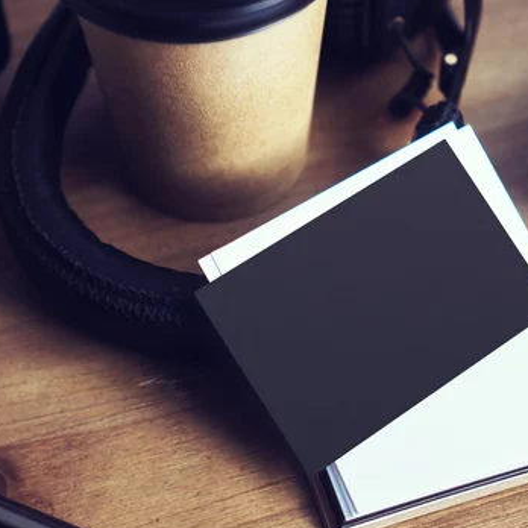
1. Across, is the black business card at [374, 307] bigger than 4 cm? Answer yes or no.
yes
